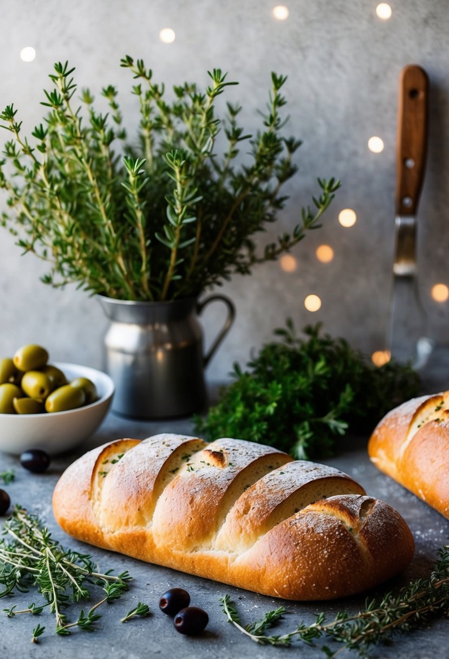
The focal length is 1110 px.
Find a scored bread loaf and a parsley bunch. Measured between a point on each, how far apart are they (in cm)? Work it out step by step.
Scored bread loaf: at (232, 516), depth ≈ 76.1 cm
Parsley bunch: at (307, 394), depth ≈ 92.7 cm
Difference in the image plane ≈ 9.8 cm
Depth difference = 92.7 − 76.1 = 16.6 cm
Distance = √(difference in the image plane² + depth difference²) = √(9.8² + 16.6²) = 19.3 cm
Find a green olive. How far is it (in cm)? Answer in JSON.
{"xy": [65, 399], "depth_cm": 91.5}
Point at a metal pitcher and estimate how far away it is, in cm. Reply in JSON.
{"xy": [158, 356], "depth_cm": 97.2}
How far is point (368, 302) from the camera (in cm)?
107.8
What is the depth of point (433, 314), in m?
1.090
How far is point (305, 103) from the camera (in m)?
1.021
